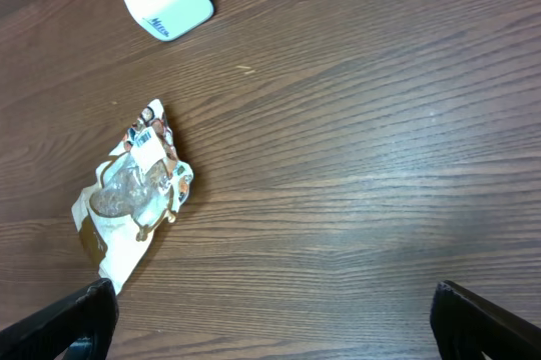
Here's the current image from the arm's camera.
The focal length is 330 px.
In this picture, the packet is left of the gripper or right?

Left.

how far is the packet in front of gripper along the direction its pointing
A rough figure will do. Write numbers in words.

Twenty-eight centimetres.

